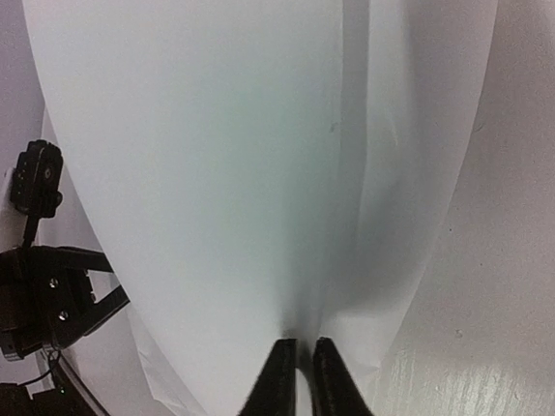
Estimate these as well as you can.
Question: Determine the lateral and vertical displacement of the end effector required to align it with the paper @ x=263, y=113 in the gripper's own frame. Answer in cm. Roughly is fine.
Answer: 2cm to the left, then 5cm up.

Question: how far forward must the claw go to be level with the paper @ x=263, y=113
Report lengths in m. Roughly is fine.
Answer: 0.09m.

